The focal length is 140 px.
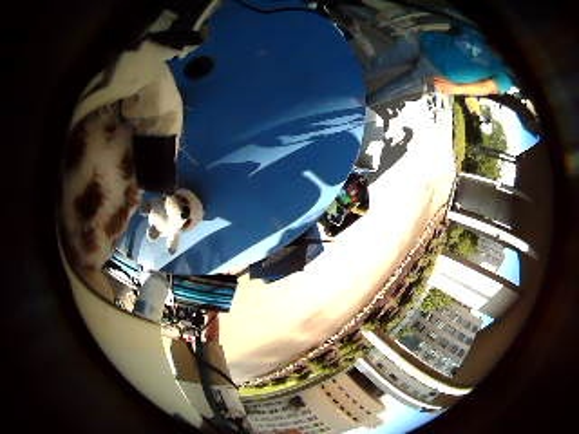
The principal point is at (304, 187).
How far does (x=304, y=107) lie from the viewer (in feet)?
1.038

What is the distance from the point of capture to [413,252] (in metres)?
3.511

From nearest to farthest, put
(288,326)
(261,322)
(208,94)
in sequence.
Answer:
(208,94) → (261,322) → (288,326)

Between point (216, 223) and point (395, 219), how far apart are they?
302.4 cm

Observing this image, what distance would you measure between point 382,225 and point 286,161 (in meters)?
2.480

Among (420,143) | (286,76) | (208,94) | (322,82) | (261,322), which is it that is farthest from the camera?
(420,143)

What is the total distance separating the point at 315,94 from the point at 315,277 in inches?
78.60

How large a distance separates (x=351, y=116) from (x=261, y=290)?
5.843 ft

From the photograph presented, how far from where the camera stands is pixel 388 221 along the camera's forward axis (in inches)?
90.77

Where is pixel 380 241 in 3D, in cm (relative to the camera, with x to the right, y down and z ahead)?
(152.4, 77.2, 236.4)

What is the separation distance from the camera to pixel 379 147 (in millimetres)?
714

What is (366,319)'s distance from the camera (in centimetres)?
327.0

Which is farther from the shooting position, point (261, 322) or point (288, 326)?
point (288, 326)

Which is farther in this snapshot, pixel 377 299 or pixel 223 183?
pixel 377 299

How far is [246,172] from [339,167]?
277 millimetres

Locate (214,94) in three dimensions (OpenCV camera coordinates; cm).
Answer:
(-19.2, -23.3, 21.3)

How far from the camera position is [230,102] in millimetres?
236

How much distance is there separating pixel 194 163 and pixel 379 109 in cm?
191.5

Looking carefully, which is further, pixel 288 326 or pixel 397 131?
pixel 288 326

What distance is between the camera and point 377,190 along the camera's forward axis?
6.210ft

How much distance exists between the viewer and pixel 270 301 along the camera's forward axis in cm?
149.9

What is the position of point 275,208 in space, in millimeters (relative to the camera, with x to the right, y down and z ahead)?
(-70, 20, 357)

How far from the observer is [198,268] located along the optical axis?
292 mm
